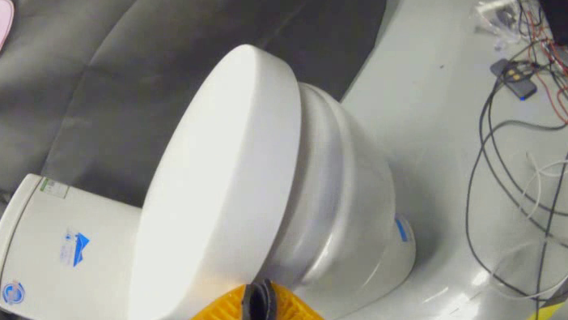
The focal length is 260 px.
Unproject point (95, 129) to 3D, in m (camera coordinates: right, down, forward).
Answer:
(-0.470, -0.103, 0.542)

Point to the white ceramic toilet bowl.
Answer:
(351, 206)

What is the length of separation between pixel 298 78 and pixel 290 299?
26.40 inches

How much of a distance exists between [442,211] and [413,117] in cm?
26.3

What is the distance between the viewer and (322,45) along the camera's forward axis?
66.6 cm

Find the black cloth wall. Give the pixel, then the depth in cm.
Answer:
(141,44), 49.3 cm

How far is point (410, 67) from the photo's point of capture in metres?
0.637

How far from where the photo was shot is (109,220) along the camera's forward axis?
426mm

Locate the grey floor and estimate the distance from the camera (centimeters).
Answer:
(424, 93), 57.3 centimeters

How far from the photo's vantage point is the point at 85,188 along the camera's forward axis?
0.594 m

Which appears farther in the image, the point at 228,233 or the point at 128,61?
the point at 128,61

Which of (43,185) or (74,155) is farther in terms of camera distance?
(74,155)

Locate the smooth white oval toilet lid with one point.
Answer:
[214, 194]

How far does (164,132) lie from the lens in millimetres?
625

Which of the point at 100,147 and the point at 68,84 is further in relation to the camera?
the point at 100,147

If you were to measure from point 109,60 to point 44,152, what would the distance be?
342mm

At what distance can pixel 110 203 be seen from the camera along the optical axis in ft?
1.501

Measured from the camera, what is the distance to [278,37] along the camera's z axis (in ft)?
2.005

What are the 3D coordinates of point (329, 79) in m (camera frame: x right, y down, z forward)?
(0.134, -0.267, 0.730)

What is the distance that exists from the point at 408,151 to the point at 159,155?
61.5cm

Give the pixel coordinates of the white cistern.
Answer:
[59,254]

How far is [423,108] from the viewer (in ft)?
1.841
